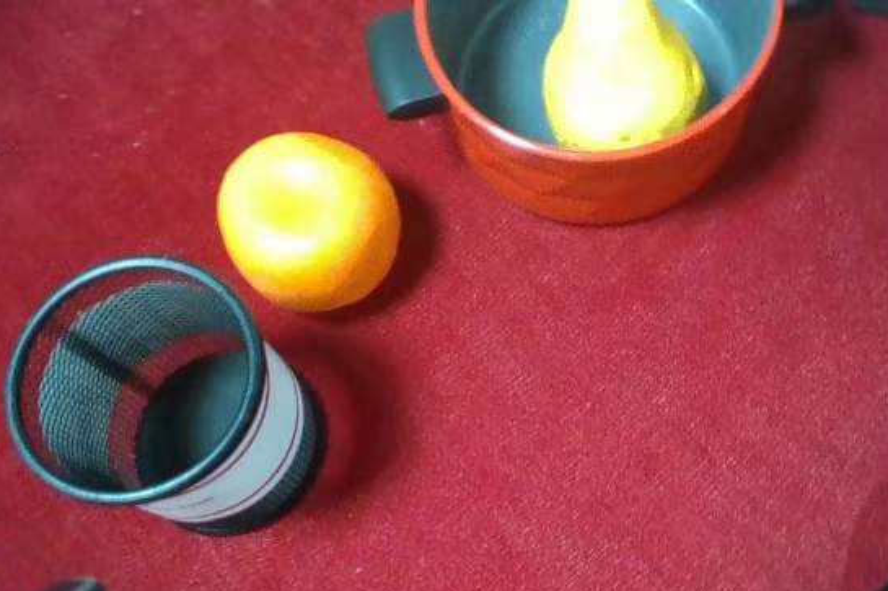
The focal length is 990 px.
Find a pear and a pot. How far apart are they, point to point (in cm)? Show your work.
Pear: at (618, 72), depth ≈ 39.0 cm
Pot: at (593, 170), depth ≈ 38.6 cm
Offset across the image ≈ 4.0 cm
Depth offset = 39.0 − 38.6 = 0.4 cm
Distance = √(offset across the image² + depth offset²) = √(4.0² + 0.4²) = 4.0 cm
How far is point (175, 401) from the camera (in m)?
0.427
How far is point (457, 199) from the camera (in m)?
0.456
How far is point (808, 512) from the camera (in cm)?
40.3
